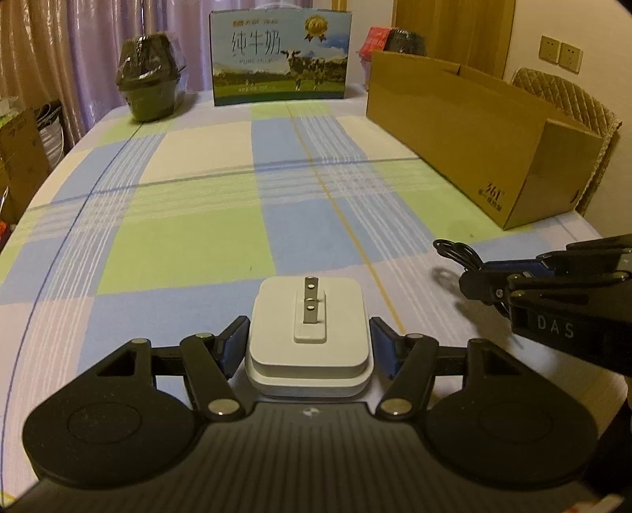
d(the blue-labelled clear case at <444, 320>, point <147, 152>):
Not visible.
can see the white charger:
Yes.
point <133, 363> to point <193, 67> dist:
61 inches.
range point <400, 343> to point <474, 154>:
11 inches.
